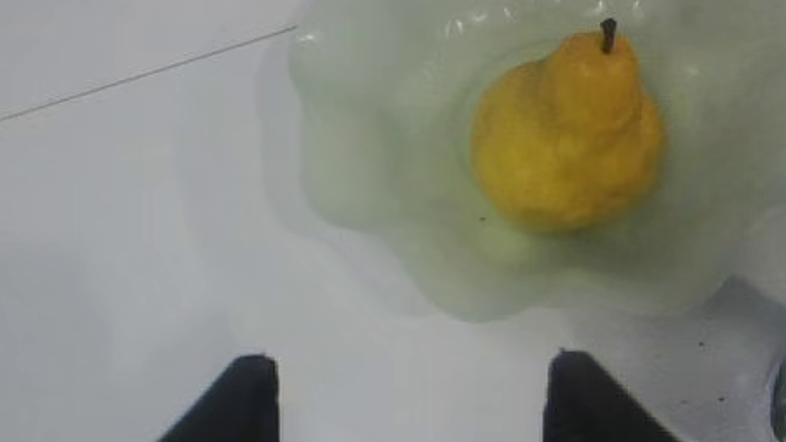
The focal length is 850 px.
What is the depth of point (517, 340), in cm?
34.8
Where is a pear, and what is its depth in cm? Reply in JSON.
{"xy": [567, 133], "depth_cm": 31.0}
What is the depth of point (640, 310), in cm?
29.0
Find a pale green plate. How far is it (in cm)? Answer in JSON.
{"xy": [360, 148], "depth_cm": 36.5}
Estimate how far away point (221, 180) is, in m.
0.41
